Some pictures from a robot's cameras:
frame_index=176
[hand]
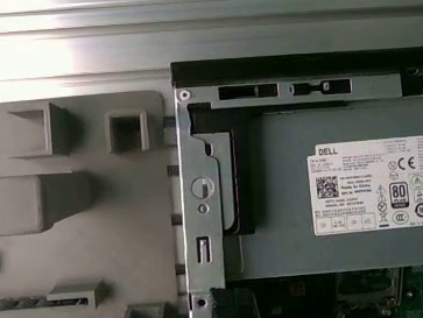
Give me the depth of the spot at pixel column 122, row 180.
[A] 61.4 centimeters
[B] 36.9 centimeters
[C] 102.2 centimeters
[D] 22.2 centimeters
B

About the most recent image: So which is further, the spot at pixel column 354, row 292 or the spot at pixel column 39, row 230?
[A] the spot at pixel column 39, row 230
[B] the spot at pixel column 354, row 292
B

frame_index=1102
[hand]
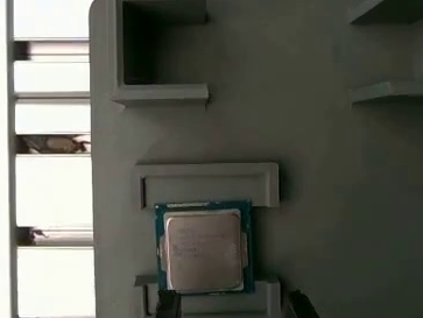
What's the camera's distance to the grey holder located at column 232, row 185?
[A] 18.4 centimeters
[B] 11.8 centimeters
A

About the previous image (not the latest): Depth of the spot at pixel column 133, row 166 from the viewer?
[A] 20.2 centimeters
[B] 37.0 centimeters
B

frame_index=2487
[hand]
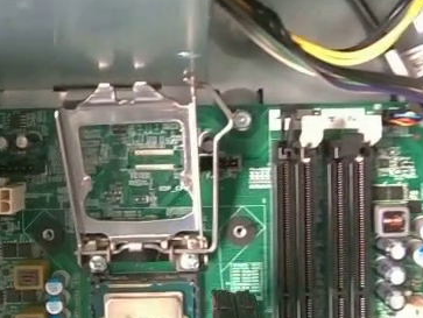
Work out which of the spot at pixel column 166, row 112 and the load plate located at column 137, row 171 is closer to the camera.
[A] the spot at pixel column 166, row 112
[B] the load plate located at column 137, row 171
A

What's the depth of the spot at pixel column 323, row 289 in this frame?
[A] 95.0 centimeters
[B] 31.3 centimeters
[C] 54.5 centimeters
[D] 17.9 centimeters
D

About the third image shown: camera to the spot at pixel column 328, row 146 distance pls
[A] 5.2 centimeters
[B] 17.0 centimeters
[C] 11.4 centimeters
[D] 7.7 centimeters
B

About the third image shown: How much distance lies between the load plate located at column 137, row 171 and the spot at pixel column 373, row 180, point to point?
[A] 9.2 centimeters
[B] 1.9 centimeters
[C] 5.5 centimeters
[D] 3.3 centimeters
A

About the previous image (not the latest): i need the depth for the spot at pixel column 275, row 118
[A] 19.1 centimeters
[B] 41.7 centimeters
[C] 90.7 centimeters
A

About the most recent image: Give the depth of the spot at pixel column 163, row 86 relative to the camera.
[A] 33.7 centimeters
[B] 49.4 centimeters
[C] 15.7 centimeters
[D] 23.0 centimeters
C

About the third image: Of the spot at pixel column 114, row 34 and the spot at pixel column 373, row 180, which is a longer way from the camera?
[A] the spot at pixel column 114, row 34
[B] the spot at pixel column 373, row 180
B

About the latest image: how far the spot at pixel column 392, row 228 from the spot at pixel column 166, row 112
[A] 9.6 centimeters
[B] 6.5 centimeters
A

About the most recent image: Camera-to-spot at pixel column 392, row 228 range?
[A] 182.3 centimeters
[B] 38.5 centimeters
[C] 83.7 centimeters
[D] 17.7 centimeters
D

